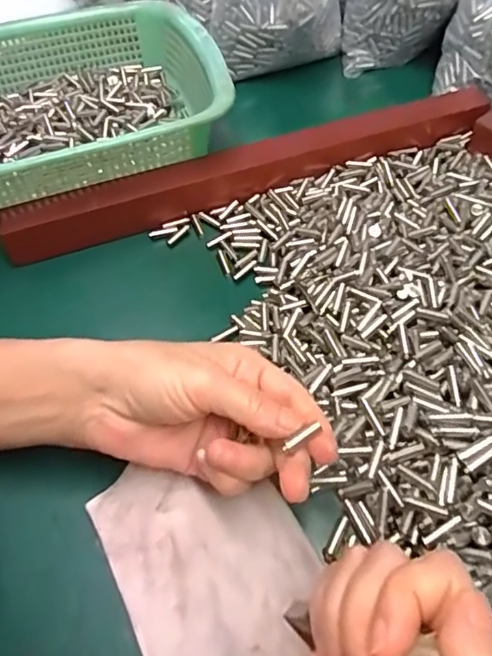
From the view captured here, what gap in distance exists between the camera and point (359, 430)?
31.8 cm

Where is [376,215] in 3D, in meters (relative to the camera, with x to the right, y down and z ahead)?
(0.098, -0.087, 0.399)

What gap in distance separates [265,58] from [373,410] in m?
0.341

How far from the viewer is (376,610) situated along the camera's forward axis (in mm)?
220

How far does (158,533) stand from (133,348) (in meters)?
0.093

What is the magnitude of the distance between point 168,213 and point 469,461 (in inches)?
9.95

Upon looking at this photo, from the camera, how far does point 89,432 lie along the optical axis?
0.292 metres

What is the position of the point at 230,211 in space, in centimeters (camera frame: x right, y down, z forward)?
(-1.2, -9.4, 41.4)

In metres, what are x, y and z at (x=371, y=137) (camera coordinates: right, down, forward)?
(0.101, -0.154, 0.411)

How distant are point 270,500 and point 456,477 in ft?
0.308

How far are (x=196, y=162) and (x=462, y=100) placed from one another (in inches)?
9.28

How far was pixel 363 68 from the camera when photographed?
50.4 cm

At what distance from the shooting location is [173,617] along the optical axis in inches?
11.71

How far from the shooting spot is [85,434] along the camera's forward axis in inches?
11.55

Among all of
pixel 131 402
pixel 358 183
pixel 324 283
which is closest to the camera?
pixel 131 402

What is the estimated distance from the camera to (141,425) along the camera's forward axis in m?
0.289

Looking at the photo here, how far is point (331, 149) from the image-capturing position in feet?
1.348

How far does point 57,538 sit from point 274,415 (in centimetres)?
13.2

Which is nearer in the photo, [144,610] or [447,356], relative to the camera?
[144,610]

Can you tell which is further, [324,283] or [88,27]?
[88,27]

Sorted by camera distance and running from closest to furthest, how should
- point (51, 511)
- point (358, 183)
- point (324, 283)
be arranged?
point (51, 511) < point (324, 283) < point (358, 183)

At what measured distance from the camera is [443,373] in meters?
0.329
